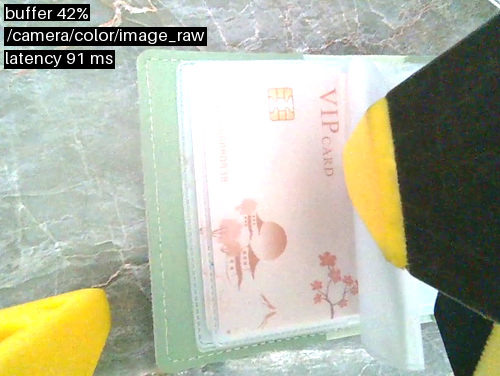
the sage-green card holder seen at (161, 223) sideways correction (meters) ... 0.035 to the left
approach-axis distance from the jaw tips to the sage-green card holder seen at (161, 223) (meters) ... 0.019
